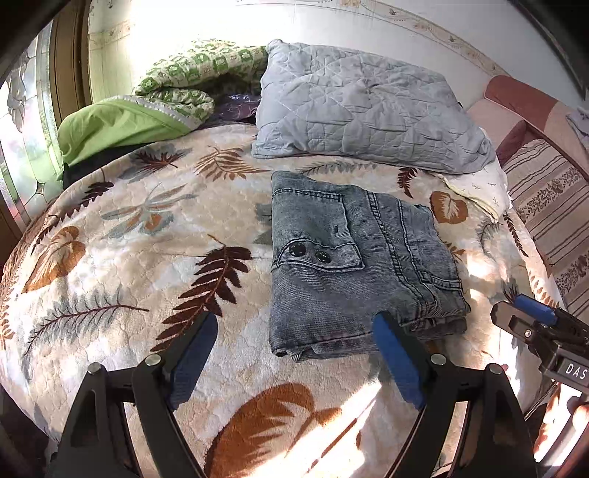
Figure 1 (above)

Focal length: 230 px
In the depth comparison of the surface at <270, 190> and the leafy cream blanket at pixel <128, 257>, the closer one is the leafy cream blanket at pixel <128, 257>.
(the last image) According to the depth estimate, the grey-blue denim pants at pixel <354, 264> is 18.6 cm from the camera.
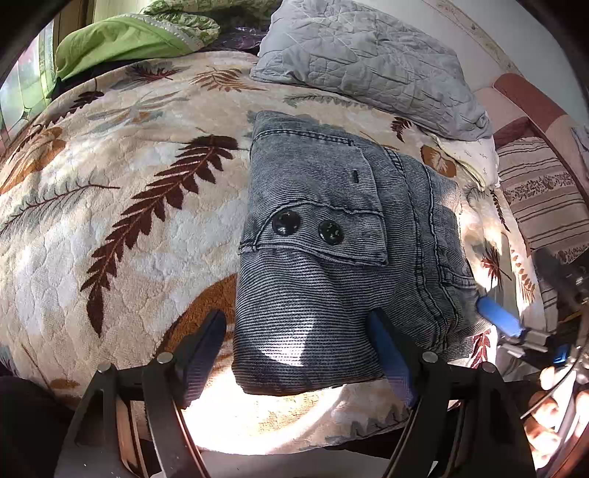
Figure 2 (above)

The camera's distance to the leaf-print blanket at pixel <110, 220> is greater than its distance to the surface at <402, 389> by 7.3 cm.
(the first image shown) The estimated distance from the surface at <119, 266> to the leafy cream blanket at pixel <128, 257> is 1.6 cm.
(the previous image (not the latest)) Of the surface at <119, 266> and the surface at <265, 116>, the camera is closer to the surface at <119, 266>.
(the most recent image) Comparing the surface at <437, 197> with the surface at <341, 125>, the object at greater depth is the surface at <341, 125>.
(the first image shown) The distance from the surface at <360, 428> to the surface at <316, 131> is 49.0 cm.
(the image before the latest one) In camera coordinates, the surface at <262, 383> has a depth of 16.3 cm.
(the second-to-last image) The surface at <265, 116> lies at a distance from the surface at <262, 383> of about 48.5 cm.
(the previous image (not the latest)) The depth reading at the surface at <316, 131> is 42.3 cm.
